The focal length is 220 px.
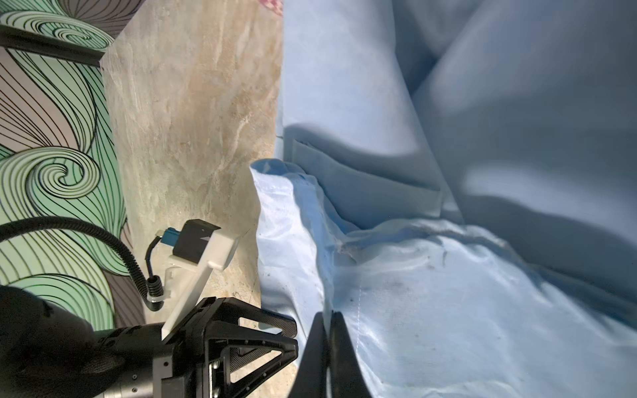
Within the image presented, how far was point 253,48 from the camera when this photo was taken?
0.228 metres

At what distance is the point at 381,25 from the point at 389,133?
43 millimetres

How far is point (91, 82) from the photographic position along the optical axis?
0.560 m

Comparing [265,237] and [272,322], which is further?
[272,322]

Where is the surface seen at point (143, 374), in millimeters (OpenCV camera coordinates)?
(-140, 127, 170)

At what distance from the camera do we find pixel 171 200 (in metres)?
0.404

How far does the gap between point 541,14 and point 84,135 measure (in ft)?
2.742

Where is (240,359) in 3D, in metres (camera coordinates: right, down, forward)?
(-0.079, 0.138, 0.202)

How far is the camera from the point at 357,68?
10.6 centimetres

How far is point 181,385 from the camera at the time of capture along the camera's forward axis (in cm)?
15.7

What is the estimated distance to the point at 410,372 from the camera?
0.428ft

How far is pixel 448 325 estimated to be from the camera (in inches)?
4.66

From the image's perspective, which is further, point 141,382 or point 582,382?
point 141,382

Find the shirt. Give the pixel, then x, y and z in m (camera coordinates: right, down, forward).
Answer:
[448, 310], at (0.063, 0.057, 0.118)

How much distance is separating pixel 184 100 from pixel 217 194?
0.460 ft

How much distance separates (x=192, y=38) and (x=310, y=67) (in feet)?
0.882

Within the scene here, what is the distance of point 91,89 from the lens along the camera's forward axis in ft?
1.841
